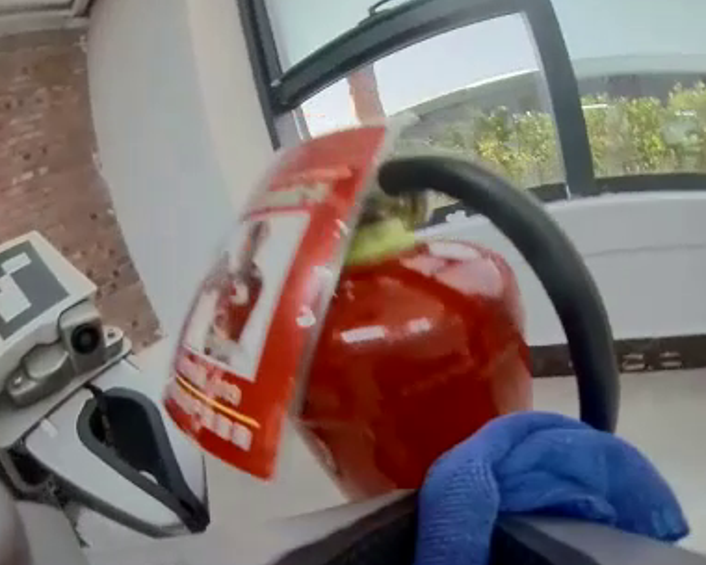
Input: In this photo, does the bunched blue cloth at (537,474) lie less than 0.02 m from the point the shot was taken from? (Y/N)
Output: N
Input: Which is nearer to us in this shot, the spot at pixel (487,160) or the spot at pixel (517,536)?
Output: spot at pixel (517,536)
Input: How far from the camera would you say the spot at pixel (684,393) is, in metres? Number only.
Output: 0.276
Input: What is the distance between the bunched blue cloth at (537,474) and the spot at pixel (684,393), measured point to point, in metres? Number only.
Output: 0.652
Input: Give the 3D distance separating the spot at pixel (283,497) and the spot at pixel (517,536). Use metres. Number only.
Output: 0.653
